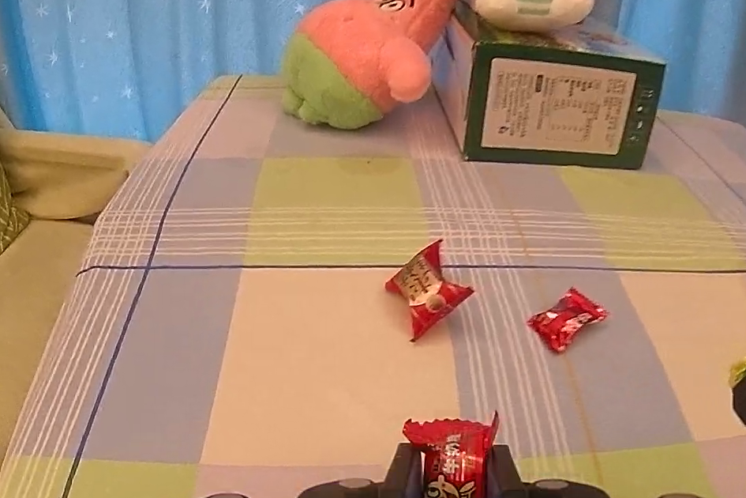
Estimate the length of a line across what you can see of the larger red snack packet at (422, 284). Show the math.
Real size: about 4.7 cm
Endpoints: (405, 263), (448, 316)
Apparent size = sqrt((448 - 405)^2 + (316 - 263)^2) = 68 px
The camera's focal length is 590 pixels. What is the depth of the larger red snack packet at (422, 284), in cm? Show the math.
Distance = focal length * real size / apparent size = 590 * 4.7 / 68 = 40.8 cm
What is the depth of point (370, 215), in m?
0.488
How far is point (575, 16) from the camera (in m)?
0.518
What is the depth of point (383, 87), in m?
0.565
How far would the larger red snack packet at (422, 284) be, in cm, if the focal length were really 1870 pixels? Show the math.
Distance = focal length * real size / apparent size = 1870 * 4.7 / 68 = 129.2 cm
